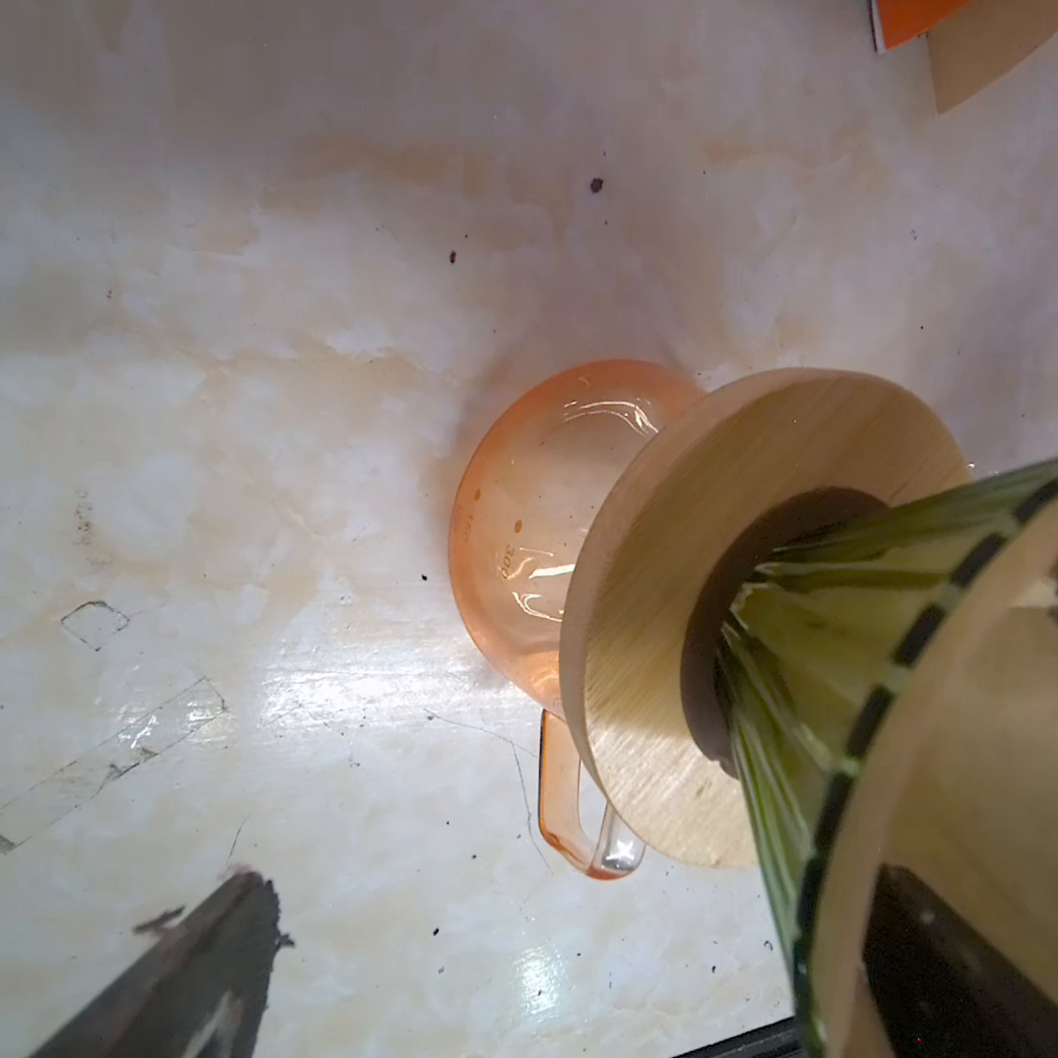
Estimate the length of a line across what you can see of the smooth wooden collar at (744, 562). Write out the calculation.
True span ≈ 8.8 cm
Edges: (610, 806), (851, 372)
Span in pixels = sqrt((851 - 610)^2 + (806 - 372)^2) = 496 px
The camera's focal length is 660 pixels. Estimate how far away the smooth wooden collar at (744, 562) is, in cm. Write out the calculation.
Depth = focal length * true span / span in pixels = 660 * 8.8 / 496 = 11.7 cm
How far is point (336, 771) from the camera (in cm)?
21.5
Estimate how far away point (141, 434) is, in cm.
16.9
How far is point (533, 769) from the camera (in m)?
0.243
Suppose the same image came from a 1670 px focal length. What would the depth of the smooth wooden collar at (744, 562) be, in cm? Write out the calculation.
Depth = focal length * true span / span in pixels = 1670 * 8.8 / 496 = 29.6 cm
